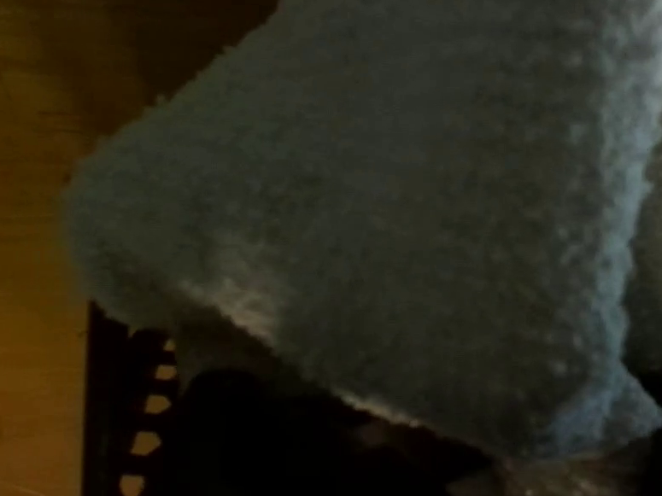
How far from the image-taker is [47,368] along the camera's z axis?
269mm

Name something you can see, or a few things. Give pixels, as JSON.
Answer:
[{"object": "towel", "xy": [420, 202]}]

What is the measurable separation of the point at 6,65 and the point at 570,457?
8.78 inches

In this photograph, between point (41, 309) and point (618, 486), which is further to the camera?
point (41, 309)

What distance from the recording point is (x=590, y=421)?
0.304 feet

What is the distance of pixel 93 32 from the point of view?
0.227 m

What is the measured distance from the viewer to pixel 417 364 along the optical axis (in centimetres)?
10.3

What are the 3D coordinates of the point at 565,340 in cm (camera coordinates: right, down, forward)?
(3.5, 1.4, 9.2)

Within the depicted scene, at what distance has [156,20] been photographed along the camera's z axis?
227 mm

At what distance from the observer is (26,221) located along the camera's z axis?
0.813 feet

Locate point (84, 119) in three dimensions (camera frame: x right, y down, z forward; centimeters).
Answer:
(-8.9, -4.6, 23.7)

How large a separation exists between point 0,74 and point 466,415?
209 millimetres

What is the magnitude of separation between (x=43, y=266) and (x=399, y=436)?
0.632ft

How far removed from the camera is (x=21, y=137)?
23.7 cm

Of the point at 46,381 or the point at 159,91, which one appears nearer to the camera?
the point at 159,91

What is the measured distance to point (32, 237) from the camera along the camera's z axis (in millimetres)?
250

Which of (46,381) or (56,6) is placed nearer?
(56,6)
